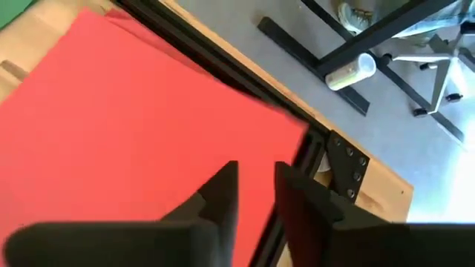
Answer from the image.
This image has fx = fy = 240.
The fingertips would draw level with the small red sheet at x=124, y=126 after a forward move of 11 cm.
